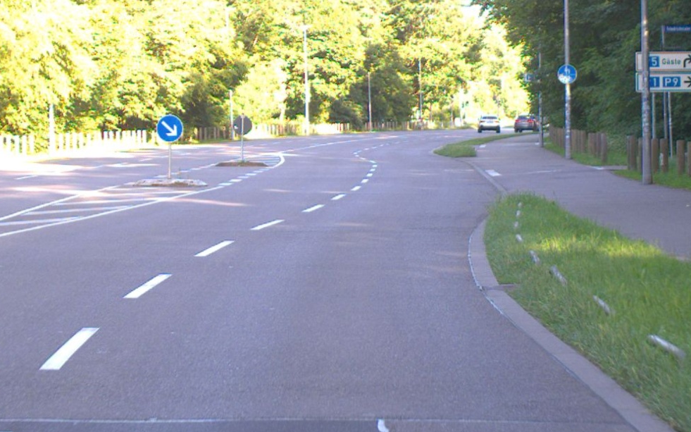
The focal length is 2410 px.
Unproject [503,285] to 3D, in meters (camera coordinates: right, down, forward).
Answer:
(1.45, 0.63, 22.12)

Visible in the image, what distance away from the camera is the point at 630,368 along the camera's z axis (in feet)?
47.7

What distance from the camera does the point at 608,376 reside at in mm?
14526

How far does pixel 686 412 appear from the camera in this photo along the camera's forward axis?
12.1 meters

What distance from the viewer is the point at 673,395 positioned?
12.9 metres

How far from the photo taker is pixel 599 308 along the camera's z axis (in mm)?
16767

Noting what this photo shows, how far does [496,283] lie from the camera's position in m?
22.3

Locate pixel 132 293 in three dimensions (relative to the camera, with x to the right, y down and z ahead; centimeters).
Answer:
(-183, 66, 2081)

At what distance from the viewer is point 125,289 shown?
852 inches

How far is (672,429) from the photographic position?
12134 millimetres

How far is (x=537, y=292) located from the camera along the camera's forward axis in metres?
20.7
